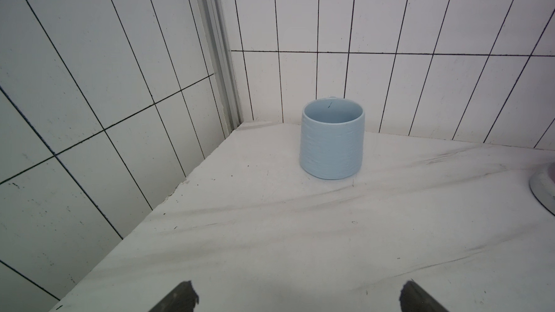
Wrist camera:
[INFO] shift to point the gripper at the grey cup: Right by 5.9 cm / up by 0.8 cm.
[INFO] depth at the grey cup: 27.8 cm.
